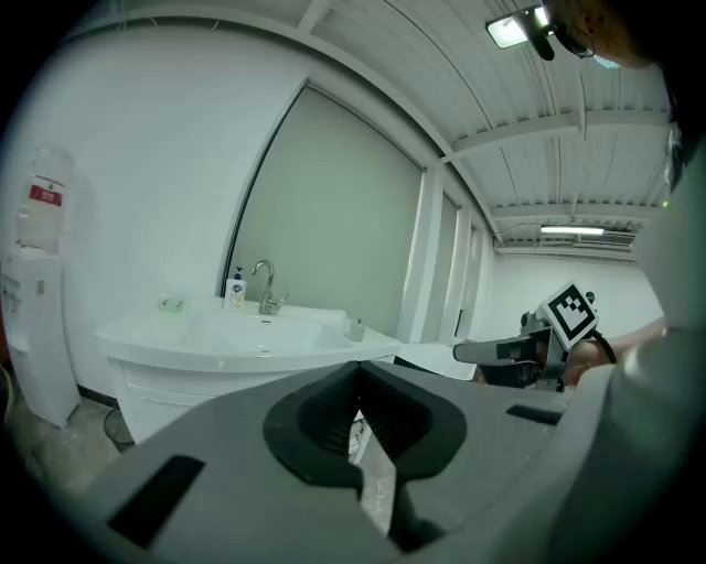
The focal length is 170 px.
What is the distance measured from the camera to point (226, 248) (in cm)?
77.4

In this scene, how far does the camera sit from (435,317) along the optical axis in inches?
88.23

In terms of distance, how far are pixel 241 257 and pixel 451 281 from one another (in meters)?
2.662

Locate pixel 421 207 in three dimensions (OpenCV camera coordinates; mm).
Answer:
(789, -867, 1785)

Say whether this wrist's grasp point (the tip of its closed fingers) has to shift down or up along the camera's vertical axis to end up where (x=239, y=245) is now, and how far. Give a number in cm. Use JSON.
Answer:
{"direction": "up", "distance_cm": 26.6}

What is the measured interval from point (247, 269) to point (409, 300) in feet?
4.933

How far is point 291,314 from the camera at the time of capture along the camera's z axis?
906mm

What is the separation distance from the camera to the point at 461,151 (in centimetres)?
147.9

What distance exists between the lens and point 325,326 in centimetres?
87.3

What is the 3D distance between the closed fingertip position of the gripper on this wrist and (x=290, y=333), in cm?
79.7

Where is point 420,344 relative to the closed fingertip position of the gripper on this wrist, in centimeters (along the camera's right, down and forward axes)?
(71.3, 63.6, 157.2)

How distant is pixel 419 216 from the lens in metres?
1.786

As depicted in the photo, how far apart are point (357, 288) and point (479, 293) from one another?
9.306ft

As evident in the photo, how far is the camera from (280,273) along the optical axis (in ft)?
3.329

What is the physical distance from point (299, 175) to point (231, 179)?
0.479 meters

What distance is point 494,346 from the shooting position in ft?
0.571

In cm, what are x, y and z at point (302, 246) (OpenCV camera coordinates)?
(-35.0, -23.8, 108.6)

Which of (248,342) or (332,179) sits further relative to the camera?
(332,179)

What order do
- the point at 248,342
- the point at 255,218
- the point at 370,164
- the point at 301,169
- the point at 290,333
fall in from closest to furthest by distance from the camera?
1. the point at 248,342
2. the point at 290,333
3. the point at 255,218
4. the point at 301,169
5. the point at 370,164

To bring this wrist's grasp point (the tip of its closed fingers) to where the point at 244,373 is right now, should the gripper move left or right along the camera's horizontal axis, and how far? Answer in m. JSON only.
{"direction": "left", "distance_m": 0.309}

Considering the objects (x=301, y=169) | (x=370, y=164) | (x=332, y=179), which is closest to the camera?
(x=301, y=169)

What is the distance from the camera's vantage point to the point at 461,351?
206mm

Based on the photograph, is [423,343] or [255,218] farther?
[423,343]

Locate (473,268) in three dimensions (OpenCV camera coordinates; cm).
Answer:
(233.7, -25.6, 286.2)

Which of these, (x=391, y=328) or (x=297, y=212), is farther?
(x=391, y=328)

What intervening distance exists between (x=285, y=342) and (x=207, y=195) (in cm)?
83.9

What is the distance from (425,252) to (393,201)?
0.636 m
